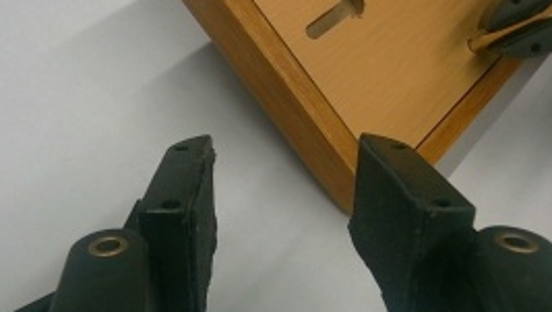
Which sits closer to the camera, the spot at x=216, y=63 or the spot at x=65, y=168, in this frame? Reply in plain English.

In the comparison between the spot at x=216, y=63 and the spot at x=65, y=168, the closer to the camera is the spot at x=65, y=168.

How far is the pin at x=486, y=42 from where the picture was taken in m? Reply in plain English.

Looking through the camera, the pin at x=486, y=42 is about 0.18m away.

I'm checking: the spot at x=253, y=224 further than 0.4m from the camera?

no

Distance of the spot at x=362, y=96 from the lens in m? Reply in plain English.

The distance from the camera to the spot at x=362, y=96 comes out to 0.16m.

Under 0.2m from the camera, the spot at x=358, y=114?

yes

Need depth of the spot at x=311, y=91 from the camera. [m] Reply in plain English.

The image puts the spot at x=311, y=91 at a depth of 0.15m.

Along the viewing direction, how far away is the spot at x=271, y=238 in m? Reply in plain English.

Looking through the camera, the spot at x=271, y=238 is about 0.15m away.

